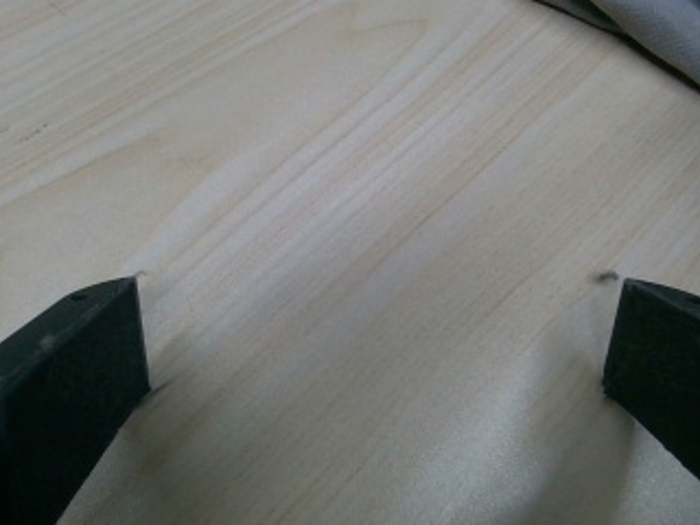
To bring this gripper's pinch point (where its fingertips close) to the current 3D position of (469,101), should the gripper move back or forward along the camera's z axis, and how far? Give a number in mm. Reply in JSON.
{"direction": "forward", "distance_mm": 19}

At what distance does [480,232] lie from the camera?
0.371ft

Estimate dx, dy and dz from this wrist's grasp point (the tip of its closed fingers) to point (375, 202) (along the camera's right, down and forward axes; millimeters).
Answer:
(1, -22, 2)

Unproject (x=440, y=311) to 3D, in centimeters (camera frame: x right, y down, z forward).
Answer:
(2.0, 1.1, 10.4)

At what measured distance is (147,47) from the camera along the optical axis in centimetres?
13.9

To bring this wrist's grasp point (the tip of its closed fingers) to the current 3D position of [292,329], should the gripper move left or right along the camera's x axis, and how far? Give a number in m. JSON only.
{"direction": "left", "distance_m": 0.018}

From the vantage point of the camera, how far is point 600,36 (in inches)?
5.76

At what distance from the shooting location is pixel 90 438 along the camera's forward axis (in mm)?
68

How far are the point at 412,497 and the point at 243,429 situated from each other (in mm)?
34

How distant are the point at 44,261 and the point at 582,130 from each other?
0.455 ft

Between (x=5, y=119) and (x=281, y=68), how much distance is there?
0.076m

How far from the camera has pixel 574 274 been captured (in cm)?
10.9

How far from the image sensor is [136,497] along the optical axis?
85 millimetres

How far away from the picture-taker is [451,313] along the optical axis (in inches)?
4.08

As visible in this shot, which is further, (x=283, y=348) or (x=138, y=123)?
(x=138, y=123)

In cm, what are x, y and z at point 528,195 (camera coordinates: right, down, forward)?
(4.4, -1.6, 11.9)

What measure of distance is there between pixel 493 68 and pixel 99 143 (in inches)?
4.38

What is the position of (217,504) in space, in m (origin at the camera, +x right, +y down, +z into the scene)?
(-0.024, 0.044, 0.085)

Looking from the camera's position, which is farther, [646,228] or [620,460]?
[646,228]

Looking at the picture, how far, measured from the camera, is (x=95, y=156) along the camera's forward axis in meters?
0.120

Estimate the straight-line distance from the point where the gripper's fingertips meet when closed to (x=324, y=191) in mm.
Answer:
28

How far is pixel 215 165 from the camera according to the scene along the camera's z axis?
120 mm

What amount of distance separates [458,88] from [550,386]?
0.083 meters

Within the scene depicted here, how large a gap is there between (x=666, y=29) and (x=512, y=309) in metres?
0.099

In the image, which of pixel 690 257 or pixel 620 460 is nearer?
pixel 620 460
